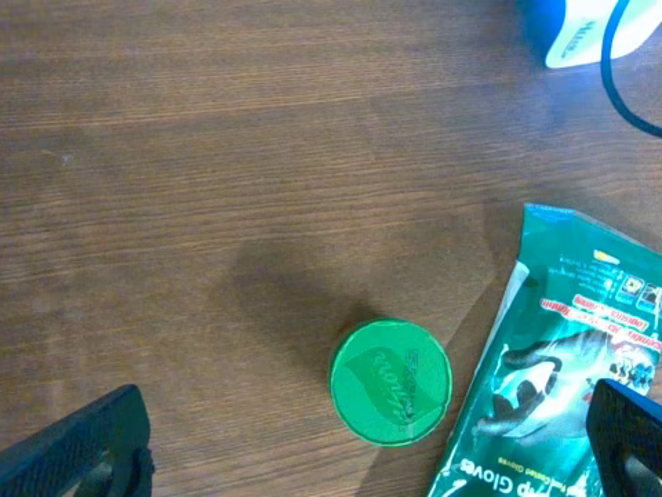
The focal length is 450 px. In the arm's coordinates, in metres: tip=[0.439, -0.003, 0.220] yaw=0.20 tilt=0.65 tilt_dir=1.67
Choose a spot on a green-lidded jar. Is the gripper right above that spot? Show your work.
Green-lidded jar: at (389, 363)
Going straight down, the gripper lands at: (345, 364)
Offset right in the image ≈ 0.024 m
Offset up in the image ≈ 0.001 m
Image right, in the arm's axes = (cos(yaw), sin(yaw)) = (cos(0.20), sin(0.20)) = (0.980, 0.199)
Image up, in the arm's axes = (-sin(yaw), cos(yaw)) = (-0.199, 0.980)
Move = offset right * image right + offset up * image up = 0.024 * (0.980, 0.199) + 0.001 * (-0.199, 0.980) = (0.023, 0.006) m
Target = tip + move = (0.439, -0.003) + (0.023, 0.006) = (0.462, 0.003) m
Length of the move = sqrt(0.023^2 + 0.006^2) = 0.024 m
Lined up (within 0.02 m)? 0.024 >= 0.02, so no
